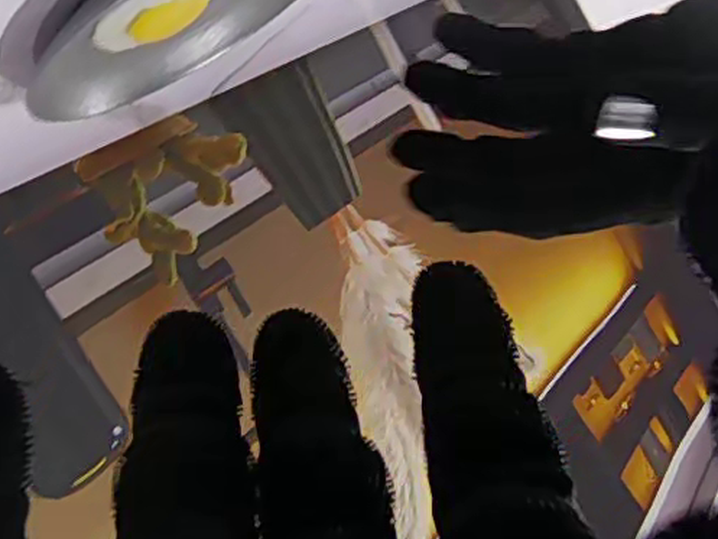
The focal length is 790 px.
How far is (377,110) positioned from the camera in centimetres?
88.2

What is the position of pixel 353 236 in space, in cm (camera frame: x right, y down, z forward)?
(-0.7, -3.5, 82.3)

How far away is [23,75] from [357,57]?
0.549 m

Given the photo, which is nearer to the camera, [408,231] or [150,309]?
[150,309]

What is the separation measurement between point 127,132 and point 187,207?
0.093 m

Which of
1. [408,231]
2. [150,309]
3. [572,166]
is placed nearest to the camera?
[572,166]

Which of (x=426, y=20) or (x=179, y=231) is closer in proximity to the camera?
(x=179, y=231)

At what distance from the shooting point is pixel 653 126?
0.294m

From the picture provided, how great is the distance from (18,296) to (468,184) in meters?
0.396

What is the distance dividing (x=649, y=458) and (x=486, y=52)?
0.938 meters

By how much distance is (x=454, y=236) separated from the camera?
0.933 meters

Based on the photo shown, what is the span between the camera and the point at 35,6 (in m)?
0.302

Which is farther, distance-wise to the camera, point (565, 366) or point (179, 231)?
point (565, 366)

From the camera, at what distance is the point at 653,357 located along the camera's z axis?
3.904 feet

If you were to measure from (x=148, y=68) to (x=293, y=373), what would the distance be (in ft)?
1.109

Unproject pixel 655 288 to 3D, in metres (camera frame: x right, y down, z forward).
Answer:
(0.455, 0.027, 1.243)

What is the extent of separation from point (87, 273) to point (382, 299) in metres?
0.325

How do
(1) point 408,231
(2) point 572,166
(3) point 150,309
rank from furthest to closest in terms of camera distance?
(1) point 408,231 → (3) point 150,309 → (2) point 572,166

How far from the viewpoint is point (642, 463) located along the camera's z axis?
3.655 ft

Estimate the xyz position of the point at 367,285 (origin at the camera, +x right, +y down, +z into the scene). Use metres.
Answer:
(0.008, 0.016, 0.825)

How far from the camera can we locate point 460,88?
0.334 meters

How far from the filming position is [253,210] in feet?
2.421

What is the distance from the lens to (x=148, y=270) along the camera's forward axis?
2.141ft
